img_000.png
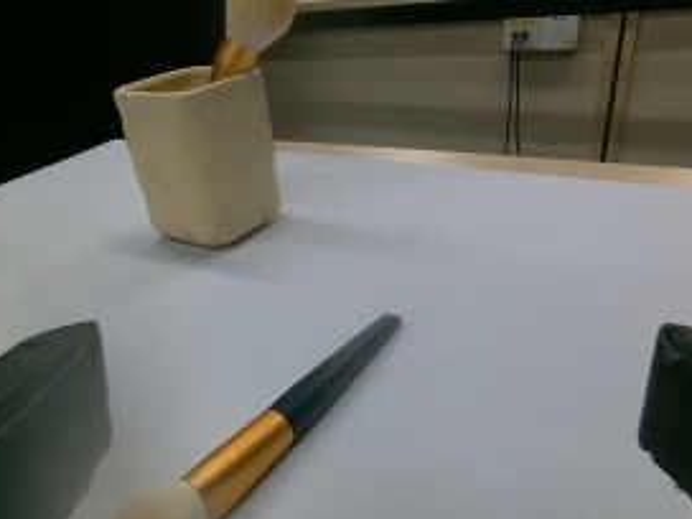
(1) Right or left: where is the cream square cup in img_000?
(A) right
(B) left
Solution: (B)
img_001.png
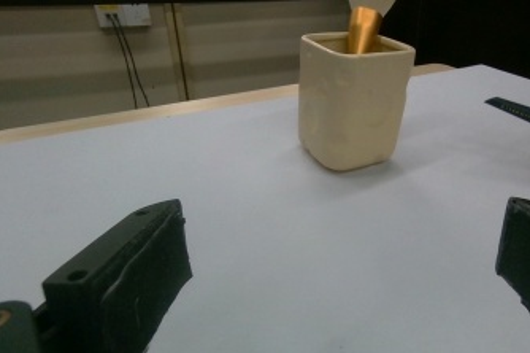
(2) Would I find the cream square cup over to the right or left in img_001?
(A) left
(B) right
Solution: (B)
